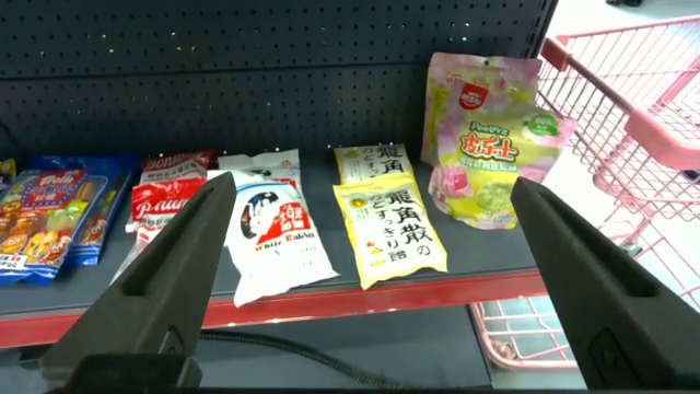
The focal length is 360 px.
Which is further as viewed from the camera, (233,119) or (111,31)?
(233,119)

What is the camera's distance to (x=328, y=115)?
1.968 ft

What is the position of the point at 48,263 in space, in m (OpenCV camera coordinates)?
(-0.381, 0.077, 0.463)

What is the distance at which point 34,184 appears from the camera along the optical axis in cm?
55.1

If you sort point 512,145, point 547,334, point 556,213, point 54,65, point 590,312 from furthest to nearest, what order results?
point 547,334, point 54,65, point 512,145, point 556,213, point 590,312

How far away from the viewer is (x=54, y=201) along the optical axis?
526mm

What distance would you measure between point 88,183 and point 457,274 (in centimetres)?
56.6

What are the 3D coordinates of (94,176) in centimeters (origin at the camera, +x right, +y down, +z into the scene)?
(-39.5, -4.1, 56.6)

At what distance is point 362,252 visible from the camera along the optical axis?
19.20 inches

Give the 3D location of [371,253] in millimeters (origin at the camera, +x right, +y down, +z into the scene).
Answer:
(33, 68, 486)

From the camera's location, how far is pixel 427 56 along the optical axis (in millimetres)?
544

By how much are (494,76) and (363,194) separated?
261mm

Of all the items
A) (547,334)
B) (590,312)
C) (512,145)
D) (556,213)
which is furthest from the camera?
(547,334)

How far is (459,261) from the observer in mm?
501

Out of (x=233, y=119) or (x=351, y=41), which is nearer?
(x=351, y=41)

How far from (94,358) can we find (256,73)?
532 millimetres

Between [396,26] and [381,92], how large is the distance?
102 millimetres

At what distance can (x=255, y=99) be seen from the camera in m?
0.57

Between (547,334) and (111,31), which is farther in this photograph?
(547,334)

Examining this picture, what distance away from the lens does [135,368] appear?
0.06 m

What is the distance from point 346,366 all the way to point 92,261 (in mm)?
503

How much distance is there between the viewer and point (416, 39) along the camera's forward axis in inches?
20.68

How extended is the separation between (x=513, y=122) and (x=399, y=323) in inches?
20.26
